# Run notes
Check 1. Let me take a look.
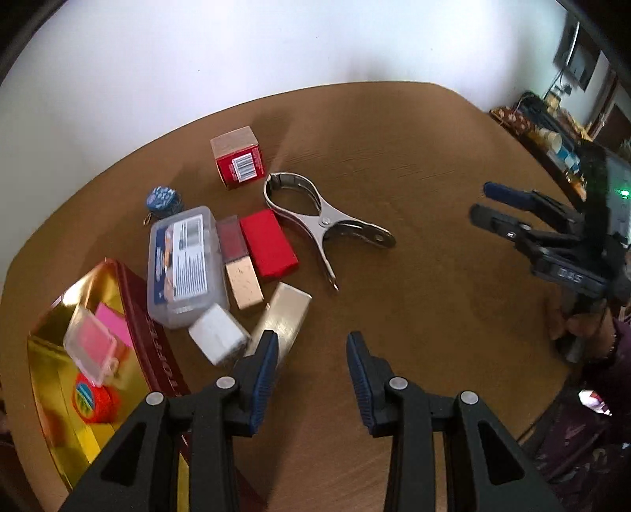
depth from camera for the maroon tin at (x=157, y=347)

14.3 cm.

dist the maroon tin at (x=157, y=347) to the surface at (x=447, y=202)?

29.4 cm.

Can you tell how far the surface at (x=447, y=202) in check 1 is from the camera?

22.1 cm.

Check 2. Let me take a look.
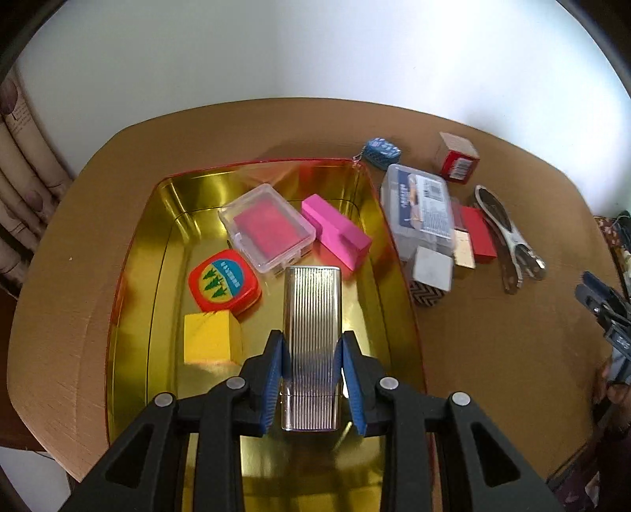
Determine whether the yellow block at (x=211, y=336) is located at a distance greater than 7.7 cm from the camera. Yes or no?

Yes.

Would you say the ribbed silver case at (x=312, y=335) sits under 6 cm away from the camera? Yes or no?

No.

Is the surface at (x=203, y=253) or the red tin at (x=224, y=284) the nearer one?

The red tin at (x=224, y=284).

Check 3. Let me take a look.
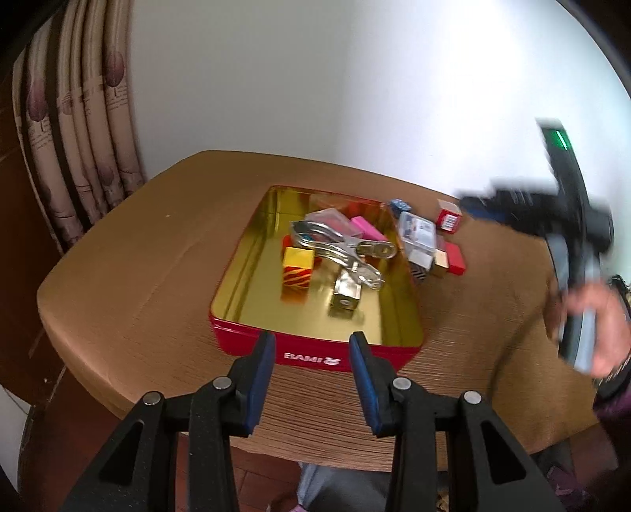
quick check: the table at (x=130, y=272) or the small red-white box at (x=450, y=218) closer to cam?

The table.

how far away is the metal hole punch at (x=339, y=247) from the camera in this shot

28.0 cm.

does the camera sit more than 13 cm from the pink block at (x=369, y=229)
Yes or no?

Yes.

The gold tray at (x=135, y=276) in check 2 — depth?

13.9 cm.

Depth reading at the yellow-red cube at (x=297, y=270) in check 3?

26.0 cm.

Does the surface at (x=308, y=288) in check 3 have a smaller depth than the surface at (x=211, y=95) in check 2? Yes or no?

Yes.

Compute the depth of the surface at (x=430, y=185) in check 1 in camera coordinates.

23.2 cm.

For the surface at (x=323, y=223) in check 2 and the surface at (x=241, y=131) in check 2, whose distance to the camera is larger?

The surface at (x=241, y=131) in check 2.

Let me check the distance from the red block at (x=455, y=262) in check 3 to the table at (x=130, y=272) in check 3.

46.7 cm.

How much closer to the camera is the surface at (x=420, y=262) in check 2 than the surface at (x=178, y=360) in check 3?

4.6 cm.

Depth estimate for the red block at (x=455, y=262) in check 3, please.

31.7 cm.

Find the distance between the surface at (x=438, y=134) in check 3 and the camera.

44.0 cm.

